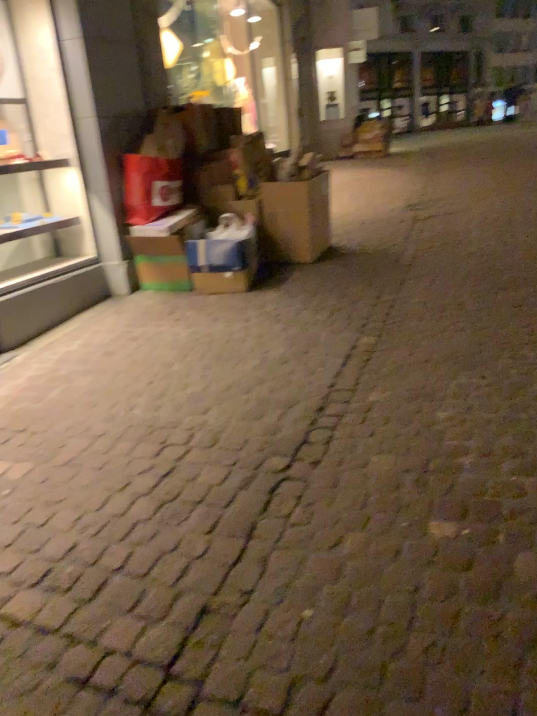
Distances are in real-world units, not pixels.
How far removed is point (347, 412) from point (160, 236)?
90.1 inches

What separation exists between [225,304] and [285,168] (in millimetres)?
1430

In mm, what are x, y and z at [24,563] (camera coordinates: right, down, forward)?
(-783, 657, 1949)

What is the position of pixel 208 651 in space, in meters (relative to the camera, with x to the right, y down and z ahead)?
(-0.15, 0.75, 1.57)

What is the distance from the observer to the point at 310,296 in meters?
4.06

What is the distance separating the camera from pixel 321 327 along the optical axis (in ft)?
11.5

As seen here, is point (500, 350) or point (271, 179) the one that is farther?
point (271, 179)

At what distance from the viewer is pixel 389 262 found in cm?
454

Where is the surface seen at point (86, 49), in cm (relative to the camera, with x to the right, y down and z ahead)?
(-122, -207, 403)

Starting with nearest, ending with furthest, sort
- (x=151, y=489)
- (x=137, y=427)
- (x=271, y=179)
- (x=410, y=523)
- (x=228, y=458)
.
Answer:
(x=410, y=523), (x=151, y=489), (x=228, y=458), (x=137, y=427), (x=271, y=179)

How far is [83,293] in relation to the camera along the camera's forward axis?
434 centimetres

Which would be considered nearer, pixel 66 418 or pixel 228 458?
pixel 228 458

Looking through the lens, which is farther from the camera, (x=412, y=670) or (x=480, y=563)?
(x=480, y=563)

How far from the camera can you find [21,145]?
4283mm

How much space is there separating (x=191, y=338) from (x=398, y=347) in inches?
47.0

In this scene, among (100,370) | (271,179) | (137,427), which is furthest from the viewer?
(271,179)

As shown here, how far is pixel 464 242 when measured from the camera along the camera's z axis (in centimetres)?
456

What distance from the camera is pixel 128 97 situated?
15.2 feet

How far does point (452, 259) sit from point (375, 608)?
10.4ft

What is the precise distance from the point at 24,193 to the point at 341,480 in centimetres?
314

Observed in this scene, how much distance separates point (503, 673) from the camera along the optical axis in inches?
53.2

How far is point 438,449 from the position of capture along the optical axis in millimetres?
2193

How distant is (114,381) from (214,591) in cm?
158
